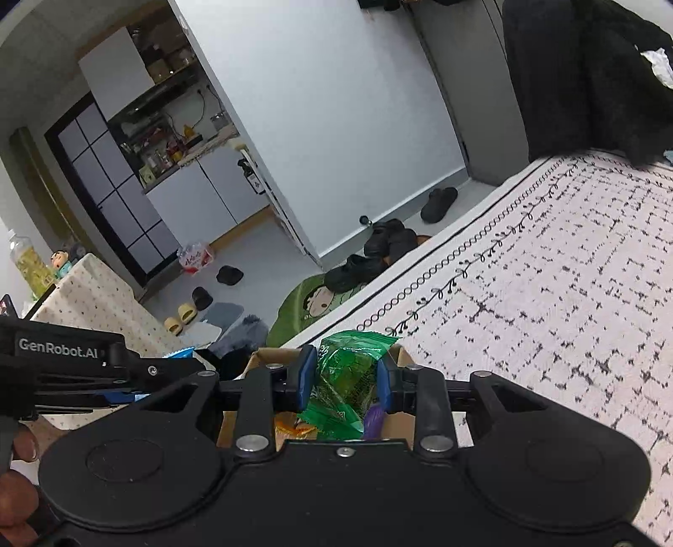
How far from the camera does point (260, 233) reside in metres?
2.131

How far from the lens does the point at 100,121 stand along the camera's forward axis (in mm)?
1849

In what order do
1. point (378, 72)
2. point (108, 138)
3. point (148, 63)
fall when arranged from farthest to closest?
point (108, 138), point (148, 63), point (378, 72)

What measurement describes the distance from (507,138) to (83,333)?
139.3cm

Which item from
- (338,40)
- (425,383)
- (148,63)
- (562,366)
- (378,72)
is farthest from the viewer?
(148,63)

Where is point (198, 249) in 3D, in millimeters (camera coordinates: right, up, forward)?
(-1068, 202, 2098)

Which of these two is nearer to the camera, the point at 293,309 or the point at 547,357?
the point at 547,357

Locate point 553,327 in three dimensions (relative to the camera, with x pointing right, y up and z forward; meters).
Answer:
(0.194, -0.047, 0.245)

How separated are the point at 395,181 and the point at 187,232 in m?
1.640

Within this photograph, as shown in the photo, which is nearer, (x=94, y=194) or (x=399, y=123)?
(x=399, y=123)

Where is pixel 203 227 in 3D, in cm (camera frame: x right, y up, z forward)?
(-108.0, 37.9, 220.1)

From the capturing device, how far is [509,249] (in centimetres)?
34.9

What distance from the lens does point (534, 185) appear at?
40.4 cm

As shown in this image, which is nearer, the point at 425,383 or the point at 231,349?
the point at 425,383

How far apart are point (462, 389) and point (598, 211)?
0.382m

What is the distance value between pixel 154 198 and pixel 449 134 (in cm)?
200.3

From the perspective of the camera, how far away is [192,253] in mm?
2080

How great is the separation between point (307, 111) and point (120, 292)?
36.04 inches

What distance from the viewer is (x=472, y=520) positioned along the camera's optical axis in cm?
3.5

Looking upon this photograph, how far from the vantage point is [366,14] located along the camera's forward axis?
974 millimetres

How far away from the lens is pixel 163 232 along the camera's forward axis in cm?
249.3

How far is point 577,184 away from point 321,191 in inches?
40.03

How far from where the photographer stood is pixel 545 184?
394 mm
